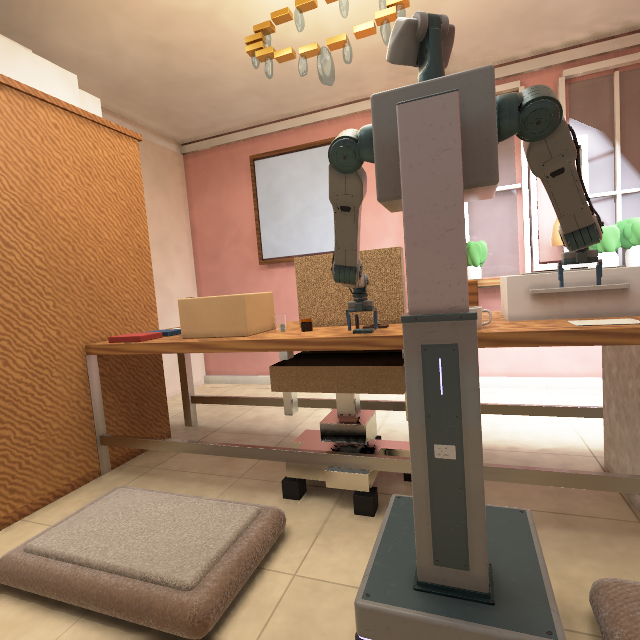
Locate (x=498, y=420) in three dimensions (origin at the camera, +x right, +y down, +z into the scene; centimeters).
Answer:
(122.5, 68.9, 270.8)

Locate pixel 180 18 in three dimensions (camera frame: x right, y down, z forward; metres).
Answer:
(-0.861, -1.862, 2.437)

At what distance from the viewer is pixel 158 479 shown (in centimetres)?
221.9

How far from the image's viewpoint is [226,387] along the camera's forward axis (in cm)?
431.0

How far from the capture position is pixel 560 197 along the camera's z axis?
1085 millimetres

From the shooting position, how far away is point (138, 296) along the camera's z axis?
264.5cm

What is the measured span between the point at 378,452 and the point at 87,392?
1.670m

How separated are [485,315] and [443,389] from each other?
141.8 centimetres

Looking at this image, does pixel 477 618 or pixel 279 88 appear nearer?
pixel 477 618

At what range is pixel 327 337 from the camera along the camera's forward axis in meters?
1.738

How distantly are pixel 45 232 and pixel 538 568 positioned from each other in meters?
2.516

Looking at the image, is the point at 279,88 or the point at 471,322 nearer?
the point at 471,322

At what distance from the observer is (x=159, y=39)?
2618 mm

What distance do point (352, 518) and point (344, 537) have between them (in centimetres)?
13.2

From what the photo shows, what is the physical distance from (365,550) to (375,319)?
2.994 ft

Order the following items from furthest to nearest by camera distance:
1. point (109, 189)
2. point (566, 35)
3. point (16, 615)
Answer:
point (566, 35)
point (109, 189)
point (16, 615)

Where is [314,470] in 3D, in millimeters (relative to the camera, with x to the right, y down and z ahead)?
(-26, 708, 1856)

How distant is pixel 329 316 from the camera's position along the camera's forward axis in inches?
86.72

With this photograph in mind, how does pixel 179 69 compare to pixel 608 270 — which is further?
pixel 179 69

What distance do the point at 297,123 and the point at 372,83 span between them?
0.828 metres

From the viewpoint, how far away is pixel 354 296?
5.746 feet

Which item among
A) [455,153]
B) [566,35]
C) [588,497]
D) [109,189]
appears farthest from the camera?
[566,35]

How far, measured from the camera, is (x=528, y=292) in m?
1.766
